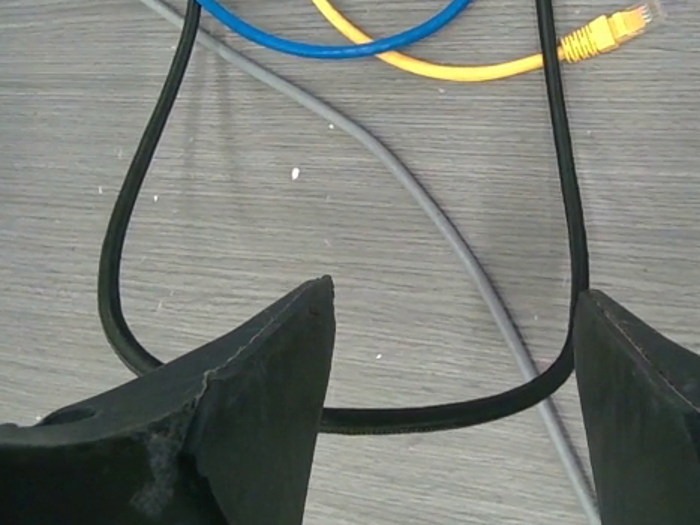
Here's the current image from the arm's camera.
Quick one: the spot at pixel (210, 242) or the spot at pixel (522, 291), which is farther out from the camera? the spot at pixel (210, 242)
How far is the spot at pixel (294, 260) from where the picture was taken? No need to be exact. 33 cm
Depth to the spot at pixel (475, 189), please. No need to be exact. 29 cm
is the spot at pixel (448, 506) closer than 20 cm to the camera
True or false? false
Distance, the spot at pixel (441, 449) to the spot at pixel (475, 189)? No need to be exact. 12 cm
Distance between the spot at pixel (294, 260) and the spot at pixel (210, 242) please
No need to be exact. 5 cm
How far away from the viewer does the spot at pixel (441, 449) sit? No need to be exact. 30 cm
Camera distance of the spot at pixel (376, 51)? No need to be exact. 29 cm
